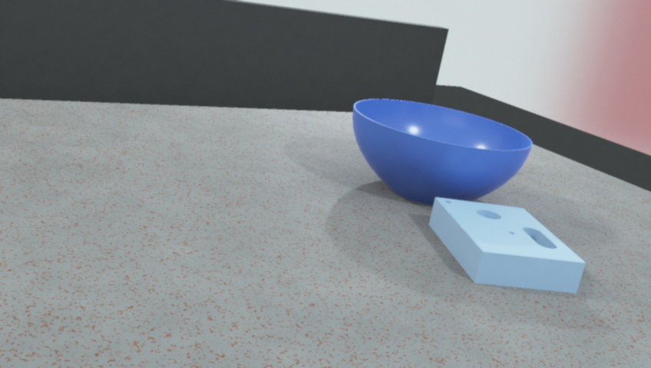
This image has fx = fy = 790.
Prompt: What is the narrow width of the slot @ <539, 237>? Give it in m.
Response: 0.015

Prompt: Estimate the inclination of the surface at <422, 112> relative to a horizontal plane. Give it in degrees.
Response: 83

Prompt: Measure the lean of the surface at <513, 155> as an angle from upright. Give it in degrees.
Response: 4

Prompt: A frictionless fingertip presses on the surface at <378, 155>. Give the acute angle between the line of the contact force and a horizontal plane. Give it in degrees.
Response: 28

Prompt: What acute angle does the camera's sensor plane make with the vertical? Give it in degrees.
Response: 17

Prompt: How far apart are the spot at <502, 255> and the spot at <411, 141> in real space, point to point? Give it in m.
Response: 0.143

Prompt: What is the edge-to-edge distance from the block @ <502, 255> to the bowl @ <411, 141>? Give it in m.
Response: 0.020

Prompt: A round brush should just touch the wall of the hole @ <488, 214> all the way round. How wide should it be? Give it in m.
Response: 0.020

